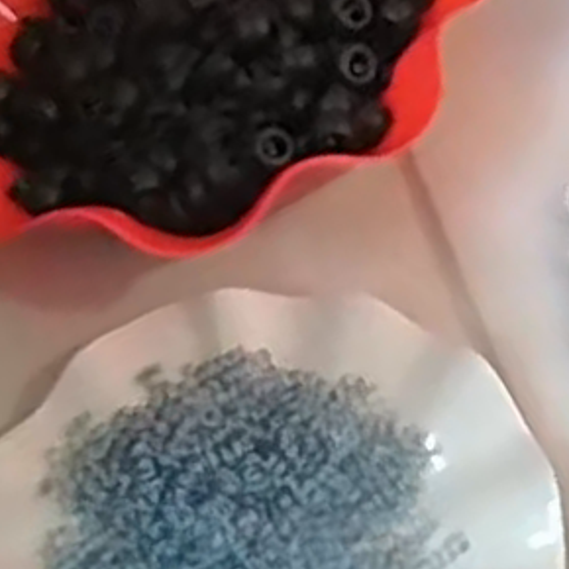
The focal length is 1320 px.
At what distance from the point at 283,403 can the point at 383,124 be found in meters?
0.11

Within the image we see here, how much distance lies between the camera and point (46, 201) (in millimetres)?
483

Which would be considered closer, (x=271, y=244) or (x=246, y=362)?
(x=246, y=362)

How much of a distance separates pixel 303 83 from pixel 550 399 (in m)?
0.14

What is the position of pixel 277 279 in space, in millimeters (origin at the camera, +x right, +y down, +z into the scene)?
(-2, -2, 482)

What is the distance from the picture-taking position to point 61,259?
497mm

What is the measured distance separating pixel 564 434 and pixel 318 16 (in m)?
0.18

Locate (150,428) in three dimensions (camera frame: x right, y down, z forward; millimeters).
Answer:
(-43, 47, 432)

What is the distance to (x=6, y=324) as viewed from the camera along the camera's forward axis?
0.49 m

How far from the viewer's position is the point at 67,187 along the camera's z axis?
48.7 centimetres

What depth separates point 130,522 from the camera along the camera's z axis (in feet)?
1.39

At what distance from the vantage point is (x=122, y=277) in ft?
1.62

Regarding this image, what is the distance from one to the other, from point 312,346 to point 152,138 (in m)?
0.10

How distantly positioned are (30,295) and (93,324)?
2.6cm

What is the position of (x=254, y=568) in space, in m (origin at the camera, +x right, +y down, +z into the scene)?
(-0.009, 0.088, 0.409)

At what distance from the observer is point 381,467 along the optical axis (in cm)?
42.3

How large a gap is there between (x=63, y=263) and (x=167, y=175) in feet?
0.22

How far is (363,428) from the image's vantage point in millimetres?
429

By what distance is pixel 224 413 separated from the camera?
434 millimetres
